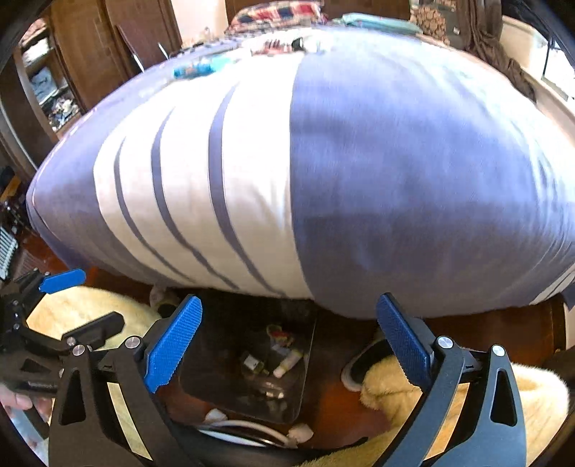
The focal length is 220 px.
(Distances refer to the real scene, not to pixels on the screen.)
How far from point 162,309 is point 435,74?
694 mm

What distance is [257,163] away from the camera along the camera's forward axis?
12.5 cm

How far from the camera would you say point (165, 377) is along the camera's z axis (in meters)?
0.063

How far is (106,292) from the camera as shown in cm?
33.8

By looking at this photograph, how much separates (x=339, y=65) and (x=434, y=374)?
224 millimetres

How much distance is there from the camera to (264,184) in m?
0.127

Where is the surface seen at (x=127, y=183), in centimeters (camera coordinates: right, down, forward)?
(-13.7, -4.5, 14.9)

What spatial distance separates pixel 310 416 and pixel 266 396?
0.117 metres

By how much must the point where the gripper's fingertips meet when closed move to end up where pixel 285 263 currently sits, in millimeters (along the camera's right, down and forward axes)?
(-2, -15, 43)

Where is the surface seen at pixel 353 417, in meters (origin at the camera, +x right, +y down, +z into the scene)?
(0.155, 0.424, 0.370)

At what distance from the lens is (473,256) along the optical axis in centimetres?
12.1

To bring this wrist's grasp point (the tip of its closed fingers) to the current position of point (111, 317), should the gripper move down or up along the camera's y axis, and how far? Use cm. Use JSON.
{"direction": "down", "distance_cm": 2.1}

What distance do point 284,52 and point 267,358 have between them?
1.964 ft

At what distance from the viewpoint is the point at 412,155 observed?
10.8 centimetres

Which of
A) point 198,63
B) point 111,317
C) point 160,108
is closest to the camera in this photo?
point 111,317

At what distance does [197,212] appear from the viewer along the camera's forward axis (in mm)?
146

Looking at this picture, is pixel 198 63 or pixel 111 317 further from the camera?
pixel 198 63

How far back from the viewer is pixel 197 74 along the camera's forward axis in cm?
23.1

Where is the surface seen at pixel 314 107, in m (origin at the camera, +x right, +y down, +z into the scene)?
(0.016, -0.078, 0.118)

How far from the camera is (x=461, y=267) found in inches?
5.19

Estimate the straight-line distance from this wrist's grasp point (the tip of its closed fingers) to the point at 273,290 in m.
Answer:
0.126

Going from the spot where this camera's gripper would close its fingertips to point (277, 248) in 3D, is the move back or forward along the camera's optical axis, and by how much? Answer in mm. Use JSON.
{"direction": "forward", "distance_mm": 24}

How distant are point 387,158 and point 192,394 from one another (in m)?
0.384

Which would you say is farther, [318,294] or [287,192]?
[318,294]

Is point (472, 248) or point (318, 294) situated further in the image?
point (318, 294)

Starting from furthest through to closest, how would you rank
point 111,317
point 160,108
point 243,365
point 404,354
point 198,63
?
1. point 243,365
2. point 198,63
3. point 160,108
4. point 111,317
5. point 404,354

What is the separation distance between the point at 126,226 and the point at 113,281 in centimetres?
64.0
